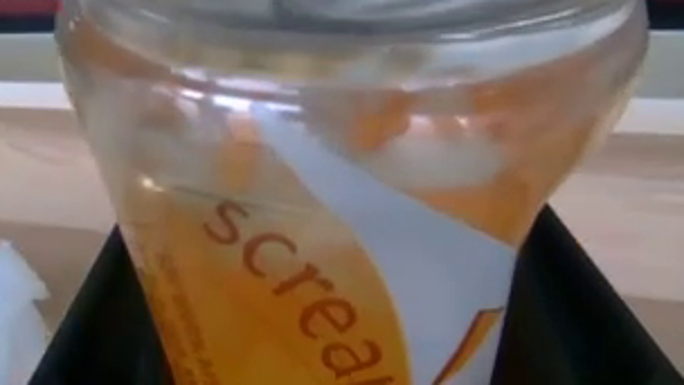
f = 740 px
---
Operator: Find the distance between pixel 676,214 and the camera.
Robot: about 45.8 centimetres
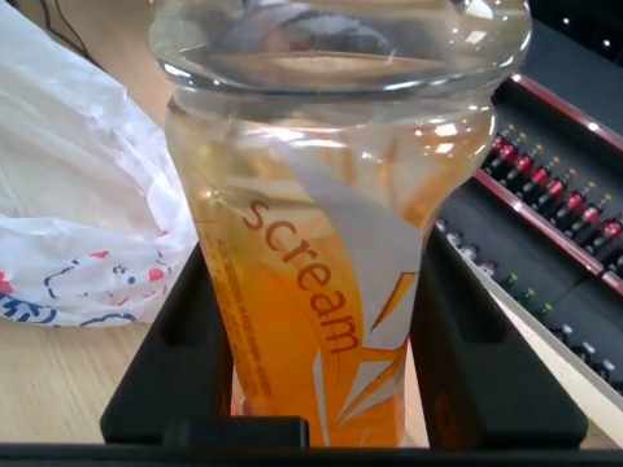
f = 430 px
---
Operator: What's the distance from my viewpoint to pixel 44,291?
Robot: about 21.5 centimetres
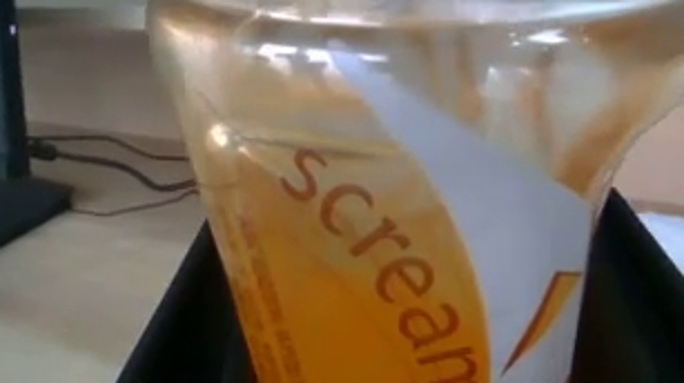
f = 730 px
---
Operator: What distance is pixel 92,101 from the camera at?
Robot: about 73.8 centimetres
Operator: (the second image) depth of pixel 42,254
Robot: about 21.3 centimetres
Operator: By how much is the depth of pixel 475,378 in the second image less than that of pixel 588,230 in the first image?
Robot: 41.4 centimetres
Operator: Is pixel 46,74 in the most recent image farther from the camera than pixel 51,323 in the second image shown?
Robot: yep
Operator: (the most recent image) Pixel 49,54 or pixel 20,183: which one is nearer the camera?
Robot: pixel 20,183
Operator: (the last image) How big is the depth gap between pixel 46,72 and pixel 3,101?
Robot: about 31.3 centimetres
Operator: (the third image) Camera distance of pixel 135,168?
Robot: about 63.8 centimetres
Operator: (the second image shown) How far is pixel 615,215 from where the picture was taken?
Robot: about 158.4 centimetres
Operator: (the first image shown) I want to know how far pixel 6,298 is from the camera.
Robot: about 42.2 centimetres
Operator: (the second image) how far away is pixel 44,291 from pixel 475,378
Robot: about 22.2 centimetres
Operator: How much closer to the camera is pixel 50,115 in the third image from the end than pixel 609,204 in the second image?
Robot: 104.7 centimetres
